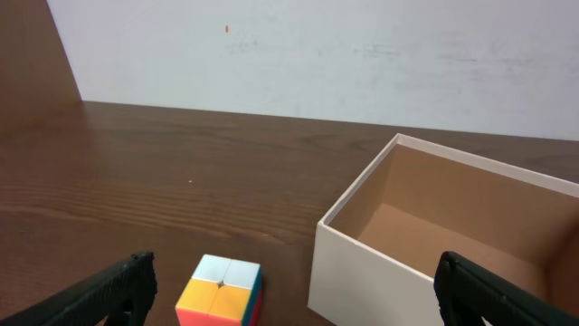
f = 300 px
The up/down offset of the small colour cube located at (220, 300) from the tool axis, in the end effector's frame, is 10.7 cm down.
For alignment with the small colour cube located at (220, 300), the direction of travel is left.
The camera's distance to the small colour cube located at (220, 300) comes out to 20.9 cm.
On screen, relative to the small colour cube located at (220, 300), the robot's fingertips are higher.
